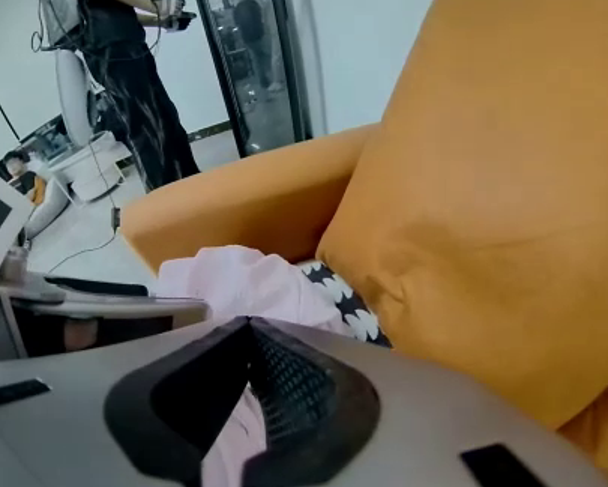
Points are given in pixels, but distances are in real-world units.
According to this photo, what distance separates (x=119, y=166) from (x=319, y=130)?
6.308ft

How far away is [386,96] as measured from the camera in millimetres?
595

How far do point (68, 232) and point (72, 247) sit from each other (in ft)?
0.89

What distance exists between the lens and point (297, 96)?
884 millimetres

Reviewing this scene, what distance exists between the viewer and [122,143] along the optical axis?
61.15 inches

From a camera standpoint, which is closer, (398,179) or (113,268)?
(398,179)

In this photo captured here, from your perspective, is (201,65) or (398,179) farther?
(201,65)

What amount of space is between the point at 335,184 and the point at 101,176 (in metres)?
1.98

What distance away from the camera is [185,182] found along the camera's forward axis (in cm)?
28.4

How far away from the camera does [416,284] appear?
198mm

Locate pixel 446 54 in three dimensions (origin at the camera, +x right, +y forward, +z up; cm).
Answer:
(15.6, 17.1, 17.9)

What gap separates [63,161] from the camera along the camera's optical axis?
101.7 centimetres

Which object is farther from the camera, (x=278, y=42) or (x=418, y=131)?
(x=278, y=42)

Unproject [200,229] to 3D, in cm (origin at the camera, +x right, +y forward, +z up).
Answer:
(-13.9, 28.5, 1.7)

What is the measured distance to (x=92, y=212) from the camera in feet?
4.30

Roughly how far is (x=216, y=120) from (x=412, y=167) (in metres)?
2.15

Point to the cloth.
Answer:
[230, 274]

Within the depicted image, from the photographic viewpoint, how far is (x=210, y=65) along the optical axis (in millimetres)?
1442
